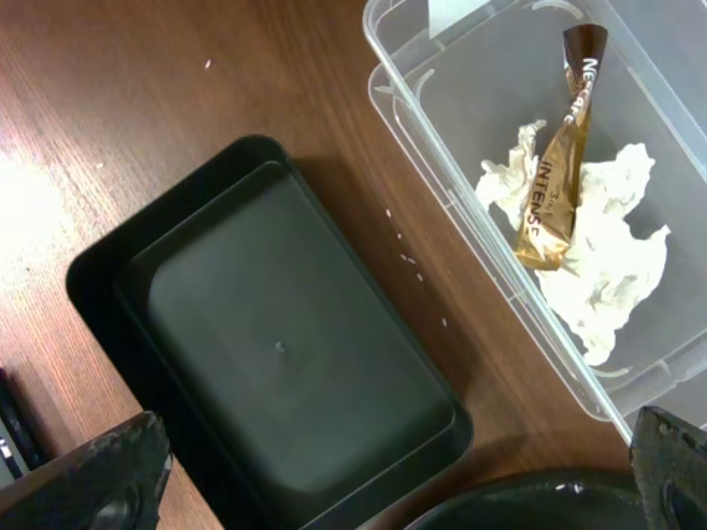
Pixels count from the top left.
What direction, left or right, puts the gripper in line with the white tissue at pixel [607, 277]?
right
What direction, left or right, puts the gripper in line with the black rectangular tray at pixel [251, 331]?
left
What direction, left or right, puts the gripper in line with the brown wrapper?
right
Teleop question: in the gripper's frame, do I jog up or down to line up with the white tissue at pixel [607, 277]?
down
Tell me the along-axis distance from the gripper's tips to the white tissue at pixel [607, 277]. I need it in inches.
9.1 in
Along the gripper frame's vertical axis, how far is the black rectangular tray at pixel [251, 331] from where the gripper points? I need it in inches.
down 5.4 in
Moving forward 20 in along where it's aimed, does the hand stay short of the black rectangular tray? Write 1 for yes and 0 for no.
0
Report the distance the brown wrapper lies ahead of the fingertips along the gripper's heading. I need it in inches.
9.3 in
